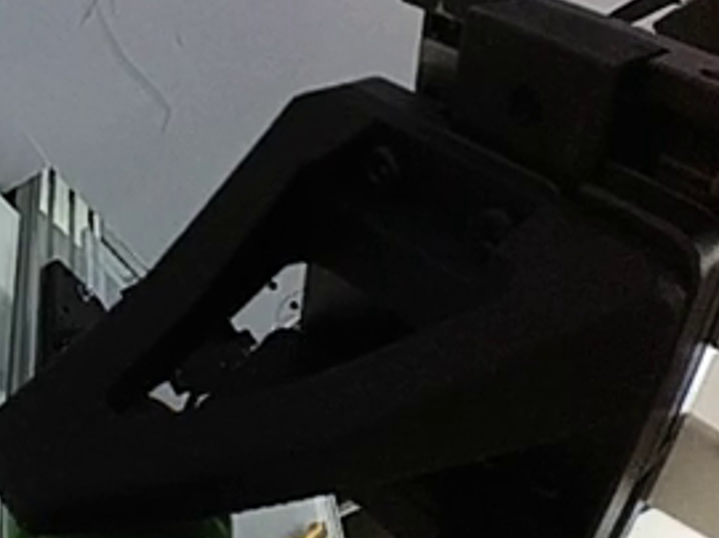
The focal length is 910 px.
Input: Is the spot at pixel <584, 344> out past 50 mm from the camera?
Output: yep
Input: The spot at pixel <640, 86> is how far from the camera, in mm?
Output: 120
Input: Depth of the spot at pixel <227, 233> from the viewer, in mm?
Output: 116
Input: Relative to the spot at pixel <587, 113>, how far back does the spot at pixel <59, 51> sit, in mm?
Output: 520
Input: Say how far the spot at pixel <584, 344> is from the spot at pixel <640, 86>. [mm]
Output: 38
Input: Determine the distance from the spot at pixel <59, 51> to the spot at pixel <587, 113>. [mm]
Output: 597
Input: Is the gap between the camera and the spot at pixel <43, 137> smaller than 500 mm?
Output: nope
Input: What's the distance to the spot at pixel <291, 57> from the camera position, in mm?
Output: 702
